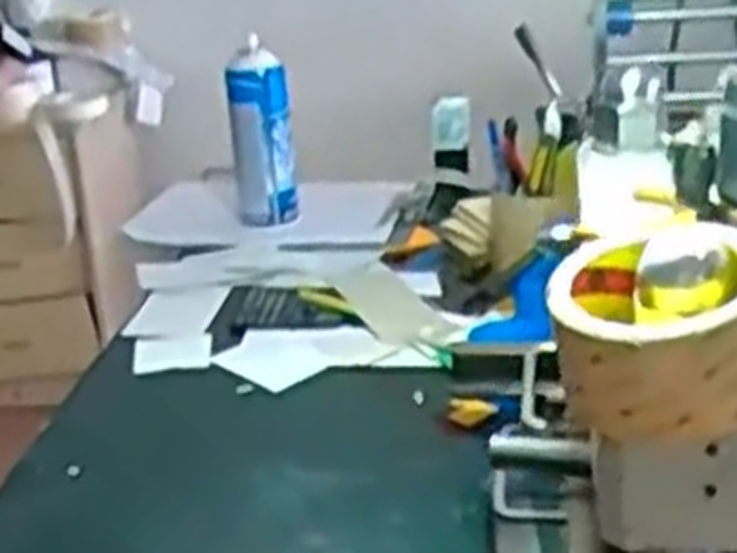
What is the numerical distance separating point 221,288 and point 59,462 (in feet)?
1.068

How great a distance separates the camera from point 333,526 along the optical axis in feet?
2.797

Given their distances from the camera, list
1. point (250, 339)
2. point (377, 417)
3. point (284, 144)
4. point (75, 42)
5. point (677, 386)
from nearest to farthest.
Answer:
point (677, 386), point (377, 417), point (250, 339), point (284, 144), point (75, 42)

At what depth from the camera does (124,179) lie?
281.8cm

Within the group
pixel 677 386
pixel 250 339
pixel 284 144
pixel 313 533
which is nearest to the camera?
pixel 677 386

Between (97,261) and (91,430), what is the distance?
1.740 m

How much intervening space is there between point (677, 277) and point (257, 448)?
18.44 inches

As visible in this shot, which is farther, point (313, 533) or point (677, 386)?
point (313, 533)

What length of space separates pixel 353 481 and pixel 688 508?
0.378m

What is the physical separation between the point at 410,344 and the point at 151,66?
1.861 metres

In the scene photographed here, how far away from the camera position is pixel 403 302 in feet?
3.933

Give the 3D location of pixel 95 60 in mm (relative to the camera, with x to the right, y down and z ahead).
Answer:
(-584, -461, 2824)

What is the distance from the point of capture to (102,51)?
2.834 m

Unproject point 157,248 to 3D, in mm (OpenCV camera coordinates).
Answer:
(-215, -29, 1341)

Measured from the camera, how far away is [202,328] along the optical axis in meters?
1.156

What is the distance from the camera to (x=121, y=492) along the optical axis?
90.8cm

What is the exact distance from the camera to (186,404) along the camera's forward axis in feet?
3.420

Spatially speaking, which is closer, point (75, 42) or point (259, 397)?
point (259, 397)

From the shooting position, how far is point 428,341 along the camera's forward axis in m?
1.093

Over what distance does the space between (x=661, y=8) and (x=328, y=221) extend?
17.54 inches

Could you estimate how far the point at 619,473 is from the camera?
56.1cm

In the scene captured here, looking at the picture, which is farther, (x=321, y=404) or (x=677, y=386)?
(x=321, y=404)

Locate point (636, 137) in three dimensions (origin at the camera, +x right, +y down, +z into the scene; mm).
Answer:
(177, -92, 883)
